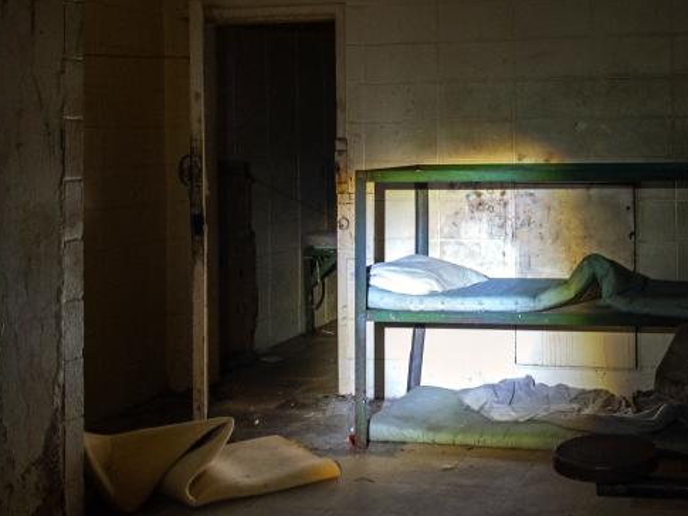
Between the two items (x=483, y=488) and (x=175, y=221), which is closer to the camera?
(x=483, y=488)

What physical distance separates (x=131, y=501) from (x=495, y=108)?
2844 millimetres

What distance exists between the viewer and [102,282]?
5.52m

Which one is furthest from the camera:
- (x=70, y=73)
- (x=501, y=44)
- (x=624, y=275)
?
(x=501, y=44)

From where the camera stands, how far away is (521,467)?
14.6 ft

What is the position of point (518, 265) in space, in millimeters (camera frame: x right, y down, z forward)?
(925, 41, 5521)

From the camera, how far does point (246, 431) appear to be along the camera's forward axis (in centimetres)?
518

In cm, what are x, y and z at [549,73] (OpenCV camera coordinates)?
(108, -97, 545)

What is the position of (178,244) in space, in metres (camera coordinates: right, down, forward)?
(-0.94, -0.08, 6.08)

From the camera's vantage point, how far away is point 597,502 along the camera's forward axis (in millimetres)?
3880

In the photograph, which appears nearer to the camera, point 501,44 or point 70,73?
point 70,73

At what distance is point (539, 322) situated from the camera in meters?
4.54

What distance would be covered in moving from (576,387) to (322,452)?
1469 mm

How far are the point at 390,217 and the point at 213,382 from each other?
145 centimetres

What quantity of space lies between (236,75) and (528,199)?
2.28m

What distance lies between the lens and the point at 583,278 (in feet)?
15.0

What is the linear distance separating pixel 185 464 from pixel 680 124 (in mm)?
3006

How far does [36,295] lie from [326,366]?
3.48 meters

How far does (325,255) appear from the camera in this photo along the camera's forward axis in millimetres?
8036

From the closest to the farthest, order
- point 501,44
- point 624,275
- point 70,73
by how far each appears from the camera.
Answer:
point 70,73
point 624,275
point 501,44

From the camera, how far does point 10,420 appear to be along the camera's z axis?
3.35m

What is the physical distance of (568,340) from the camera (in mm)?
5418

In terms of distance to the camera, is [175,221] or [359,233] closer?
[359,233]
